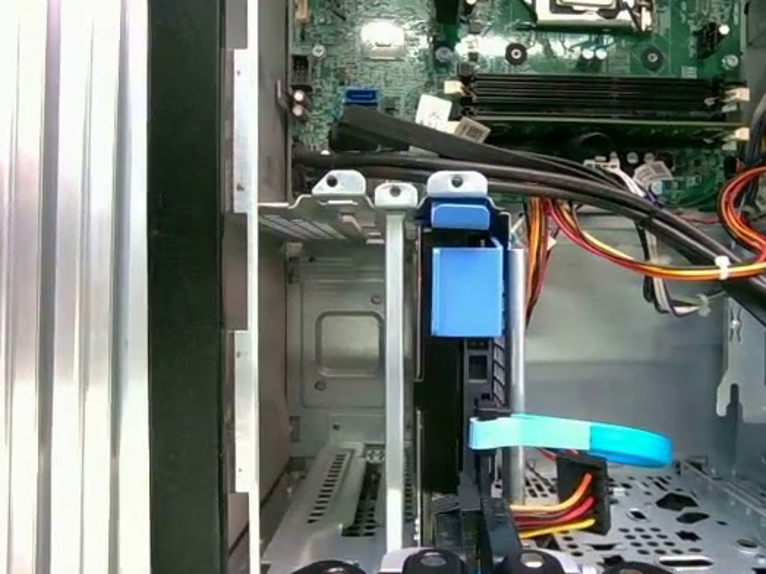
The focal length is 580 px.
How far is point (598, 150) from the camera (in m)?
0.294
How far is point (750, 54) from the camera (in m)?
0.328
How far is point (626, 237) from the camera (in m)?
0.333
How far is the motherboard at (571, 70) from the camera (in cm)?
31.5
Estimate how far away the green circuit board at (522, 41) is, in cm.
31.8
